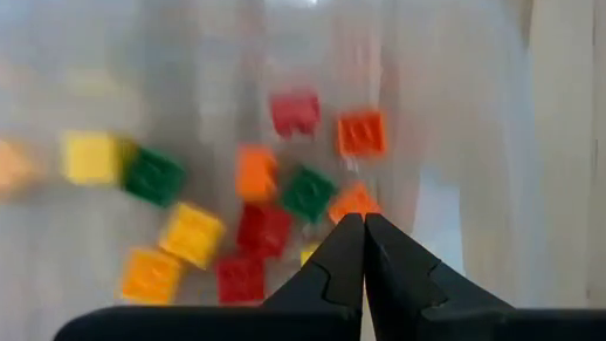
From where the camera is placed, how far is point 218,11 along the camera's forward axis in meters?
0.276

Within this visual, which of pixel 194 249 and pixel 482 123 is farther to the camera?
pixel 482 123

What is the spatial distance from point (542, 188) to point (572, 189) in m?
0.027

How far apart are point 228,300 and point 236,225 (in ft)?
0.170

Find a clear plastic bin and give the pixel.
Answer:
[456,185]

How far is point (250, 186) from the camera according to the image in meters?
0.251

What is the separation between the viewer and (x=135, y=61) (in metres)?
0.274

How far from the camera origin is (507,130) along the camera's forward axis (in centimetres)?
28.7

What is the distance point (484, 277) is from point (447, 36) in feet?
0.625

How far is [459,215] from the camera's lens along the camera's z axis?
0.288m

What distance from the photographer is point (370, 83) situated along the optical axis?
0.925ft

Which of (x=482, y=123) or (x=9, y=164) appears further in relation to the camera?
(x=482, y=123)

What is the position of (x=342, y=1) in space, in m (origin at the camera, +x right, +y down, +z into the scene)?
(0.029, -0.126, 0.279)

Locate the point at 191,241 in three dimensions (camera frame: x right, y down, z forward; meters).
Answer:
(-0.073, 0.047, 0.256)

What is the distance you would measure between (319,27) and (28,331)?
0.297 m

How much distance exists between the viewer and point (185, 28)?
275 mm

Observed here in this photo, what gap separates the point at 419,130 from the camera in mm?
284
